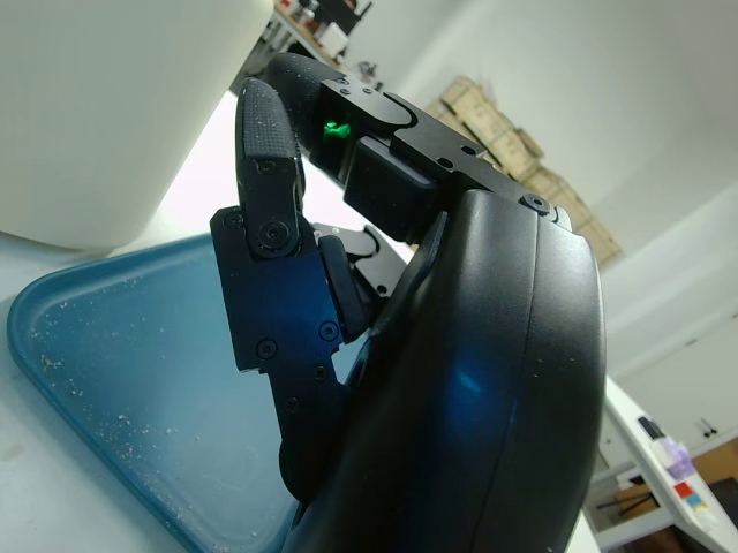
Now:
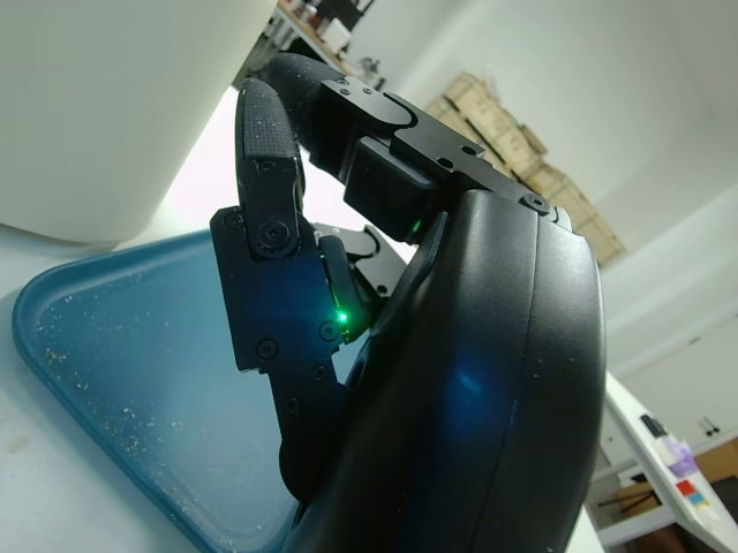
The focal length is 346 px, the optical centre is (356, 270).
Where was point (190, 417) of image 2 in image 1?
[186, 423]
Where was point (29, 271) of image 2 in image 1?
[24, 278]
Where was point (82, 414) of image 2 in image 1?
[77, 421]
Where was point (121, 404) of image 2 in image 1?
[116, 411]
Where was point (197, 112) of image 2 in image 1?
[193, 118]
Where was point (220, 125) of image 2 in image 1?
[218, 129]
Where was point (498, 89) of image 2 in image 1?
[495, 92]
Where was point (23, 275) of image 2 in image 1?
[18, 282]
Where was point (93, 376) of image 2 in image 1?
[88, 382]
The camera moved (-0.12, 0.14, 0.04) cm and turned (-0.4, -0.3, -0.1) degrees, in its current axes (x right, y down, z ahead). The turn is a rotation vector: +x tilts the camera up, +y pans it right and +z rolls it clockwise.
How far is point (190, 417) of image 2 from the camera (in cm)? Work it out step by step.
Match in image 1: (186, 423)
Lens distortion: small
Corrected for the turn = (186, 423) rotated by (0.4, 0.3, 0.1) degrees = (188, 419)
Parallax in x = 188 - 190 = -2 px, too small to triangulate
Estimated depth: about 18.0 cm
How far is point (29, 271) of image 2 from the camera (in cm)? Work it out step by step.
Match in image 1: (24, 278)
Lens distortion: small
Corrected for the turn = (24, 278) rotated by (0.4, 0.3, 0.1) degrees = (27, 275)
Parallax in y = 275 - 271 = 4 px, too small to triangulate
Estimated depth: about 17.5 cm
